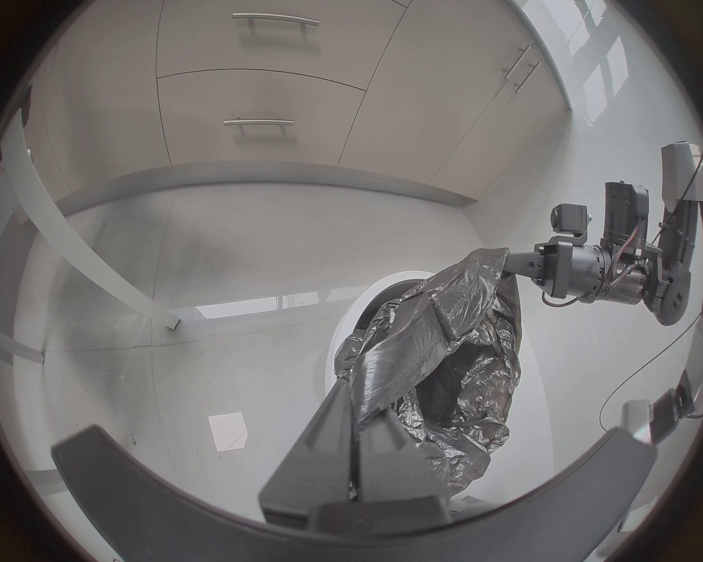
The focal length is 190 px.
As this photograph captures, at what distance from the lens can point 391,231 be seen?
0.622 metres

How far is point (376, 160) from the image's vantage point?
518 mm

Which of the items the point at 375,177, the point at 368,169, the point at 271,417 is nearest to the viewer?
the point at 271,417

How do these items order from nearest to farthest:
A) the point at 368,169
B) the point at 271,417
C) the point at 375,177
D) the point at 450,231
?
the point at 271,417
the point at 368,169
the point at 375,177
the point at 450,231

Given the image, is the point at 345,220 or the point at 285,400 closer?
the point at 285,400

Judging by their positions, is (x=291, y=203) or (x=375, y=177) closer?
(x=291, y=203)

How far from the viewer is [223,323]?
12.90 inches

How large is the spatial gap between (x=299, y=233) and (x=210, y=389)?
410 mm

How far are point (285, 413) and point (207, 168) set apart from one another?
2.125ft

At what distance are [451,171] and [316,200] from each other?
52.5 cm

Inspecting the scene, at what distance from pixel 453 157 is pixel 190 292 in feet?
2.872

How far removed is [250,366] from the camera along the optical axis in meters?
0.311

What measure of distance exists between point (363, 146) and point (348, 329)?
1.708 ft

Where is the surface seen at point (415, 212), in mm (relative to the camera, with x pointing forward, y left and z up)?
(739, -266, 286)

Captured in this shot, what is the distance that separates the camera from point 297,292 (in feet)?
1.356

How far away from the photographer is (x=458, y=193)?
75.0 centimetres

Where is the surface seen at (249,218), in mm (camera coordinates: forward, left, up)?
(455, 273, 170)

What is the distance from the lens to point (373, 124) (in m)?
0.407

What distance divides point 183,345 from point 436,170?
0.892 m

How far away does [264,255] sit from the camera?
42.4cm

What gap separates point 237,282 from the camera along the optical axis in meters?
0.374

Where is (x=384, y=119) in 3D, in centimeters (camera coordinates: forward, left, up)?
(39.7, -8.6, 42.4)

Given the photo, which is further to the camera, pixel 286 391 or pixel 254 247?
pixel 254 247
